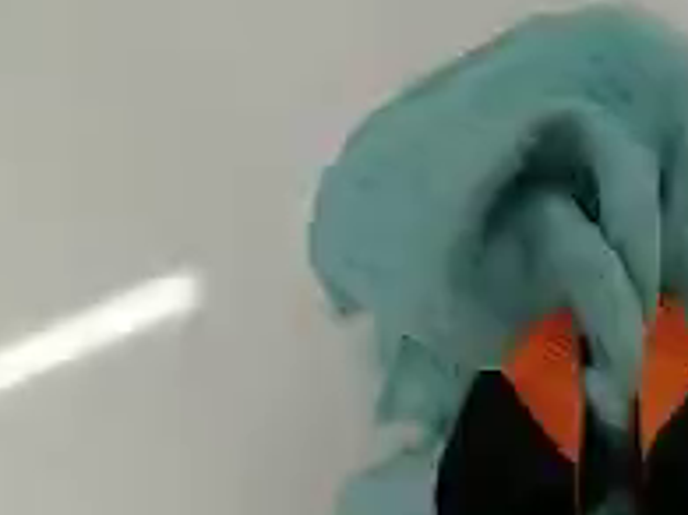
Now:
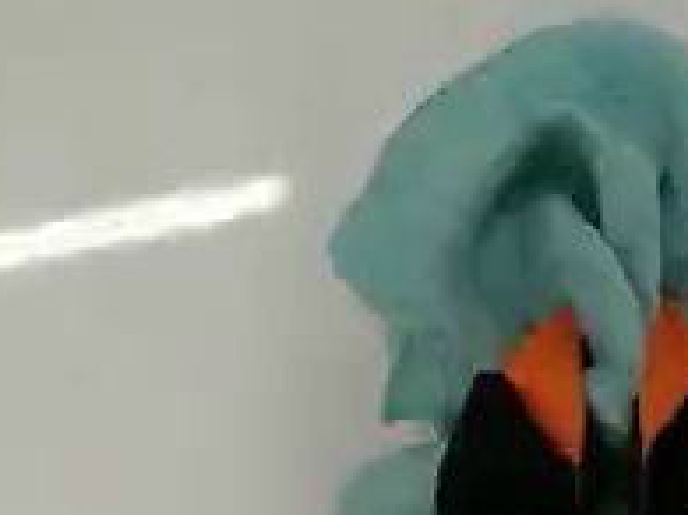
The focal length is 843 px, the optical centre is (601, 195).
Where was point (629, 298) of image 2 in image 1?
moved
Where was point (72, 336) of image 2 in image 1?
out of view
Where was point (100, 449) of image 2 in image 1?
out of view
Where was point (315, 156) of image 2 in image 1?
out of view
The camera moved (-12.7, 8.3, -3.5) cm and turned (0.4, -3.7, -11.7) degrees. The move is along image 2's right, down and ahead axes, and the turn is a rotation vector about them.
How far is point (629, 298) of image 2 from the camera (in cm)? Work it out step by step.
Same point in image 1: it moved, so can't triangulate
Depth by eye ≈ 16.2 cm
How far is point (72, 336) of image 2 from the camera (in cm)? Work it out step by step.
Same point in image 1: out of view, so can't triangulate
Depth by eye ≈ 31.3 cm
